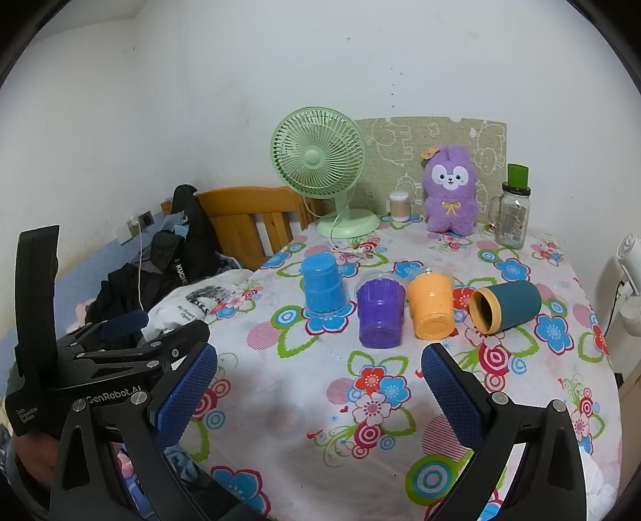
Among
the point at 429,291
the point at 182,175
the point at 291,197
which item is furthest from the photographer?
the point at 182,175

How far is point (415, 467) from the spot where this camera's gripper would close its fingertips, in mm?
178

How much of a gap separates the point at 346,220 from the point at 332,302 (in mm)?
336

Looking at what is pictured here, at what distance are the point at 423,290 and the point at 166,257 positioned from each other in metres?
0.97

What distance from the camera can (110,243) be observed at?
0.94 meters

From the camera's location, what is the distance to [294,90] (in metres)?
0.60

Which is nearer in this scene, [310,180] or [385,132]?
[310,180]

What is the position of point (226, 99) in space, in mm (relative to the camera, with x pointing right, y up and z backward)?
(-345, 652, -705)

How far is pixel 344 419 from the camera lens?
0.23 meters

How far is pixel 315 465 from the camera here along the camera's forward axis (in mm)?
192

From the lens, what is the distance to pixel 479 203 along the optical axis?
547 mm

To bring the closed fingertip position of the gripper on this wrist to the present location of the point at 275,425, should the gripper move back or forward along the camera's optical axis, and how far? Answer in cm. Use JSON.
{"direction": "forward", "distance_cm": 10.9}

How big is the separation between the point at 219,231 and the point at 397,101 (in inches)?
35.13

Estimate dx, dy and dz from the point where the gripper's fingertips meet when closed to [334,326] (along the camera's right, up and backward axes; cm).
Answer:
(2.3, -4.1, -23.2)

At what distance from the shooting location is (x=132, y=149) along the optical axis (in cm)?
103.3

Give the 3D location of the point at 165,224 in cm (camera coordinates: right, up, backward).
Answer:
(-75.2, 24.7, -102.7)

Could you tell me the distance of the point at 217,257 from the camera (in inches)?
41.73

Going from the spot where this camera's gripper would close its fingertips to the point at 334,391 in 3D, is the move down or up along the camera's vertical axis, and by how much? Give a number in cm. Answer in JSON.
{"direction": "down", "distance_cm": 10.1}

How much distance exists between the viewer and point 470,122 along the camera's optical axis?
17.50 inches

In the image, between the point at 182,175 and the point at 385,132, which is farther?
the point at 182,175

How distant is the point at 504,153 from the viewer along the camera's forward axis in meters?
0.44

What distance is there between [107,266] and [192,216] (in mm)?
606

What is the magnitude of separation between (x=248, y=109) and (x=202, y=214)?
48.3 centimetres

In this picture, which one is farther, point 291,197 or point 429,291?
point 291,197

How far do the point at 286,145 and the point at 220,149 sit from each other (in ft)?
1.70

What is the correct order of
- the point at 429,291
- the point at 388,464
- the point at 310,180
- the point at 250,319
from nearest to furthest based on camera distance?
the point at 388,464, the point at 429,291, the point at 250,319, the point at 310,180

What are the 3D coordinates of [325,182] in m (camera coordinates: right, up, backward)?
(0.014, 0.203, -0.518)
